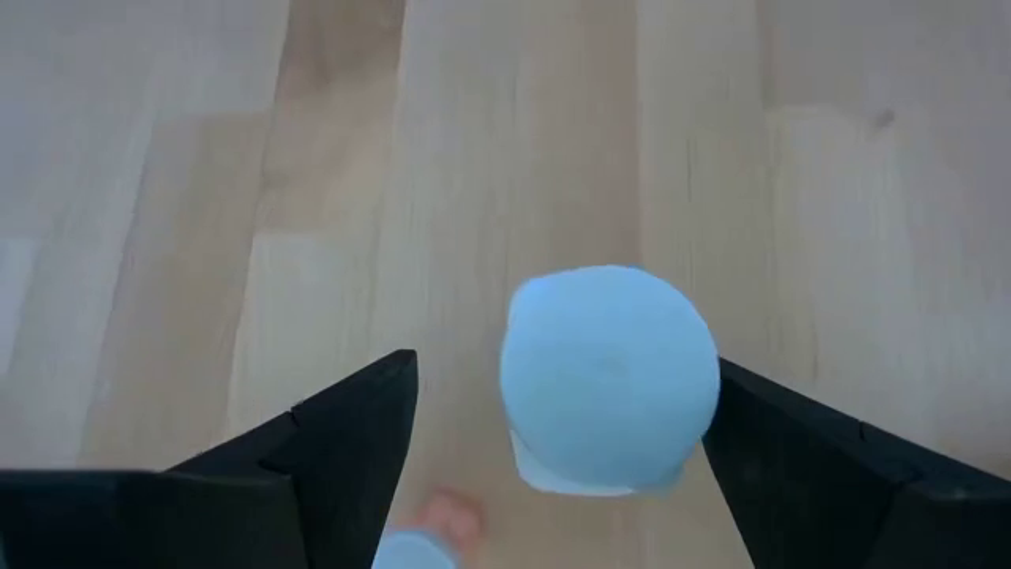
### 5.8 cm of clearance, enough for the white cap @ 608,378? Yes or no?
yes

